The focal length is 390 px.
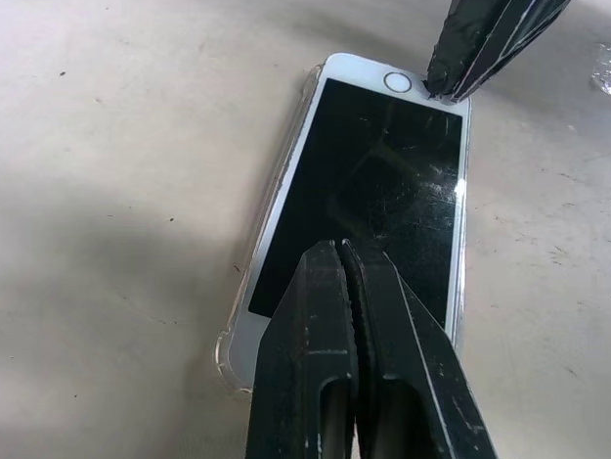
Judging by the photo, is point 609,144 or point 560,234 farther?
point 609,144

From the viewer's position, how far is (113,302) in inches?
3.83

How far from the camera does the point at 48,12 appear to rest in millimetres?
148

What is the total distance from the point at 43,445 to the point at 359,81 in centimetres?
13.7

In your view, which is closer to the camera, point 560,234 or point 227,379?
point 227,379

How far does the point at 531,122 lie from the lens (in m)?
0.158

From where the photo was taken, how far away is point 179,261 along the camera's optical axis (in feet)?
0.346

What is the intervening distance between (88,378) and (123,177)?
0.189 ft

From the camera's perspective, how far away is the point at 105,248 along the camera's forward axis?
0.342ft

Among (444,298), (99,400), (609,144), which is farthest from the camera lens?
(609,144)

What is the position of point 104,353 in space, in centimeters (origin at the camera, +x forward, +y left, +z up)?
(9.1, 4.8, -3.0)

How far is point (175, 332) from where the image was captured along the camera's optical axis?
0.314 ft

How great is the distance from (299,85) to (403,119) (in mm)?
43

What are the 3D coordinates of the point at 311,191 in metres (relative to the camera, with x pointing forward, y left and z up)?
(0.117, -0.002, 0.012)

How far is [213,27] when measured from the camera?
0.157 metres

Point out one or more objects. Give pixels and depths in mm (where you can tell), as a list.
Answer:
- clear plastic phone case (222, 352)
- white smartphone (367, 206): 122 mm

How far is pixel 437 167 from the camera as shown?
0.412 feet
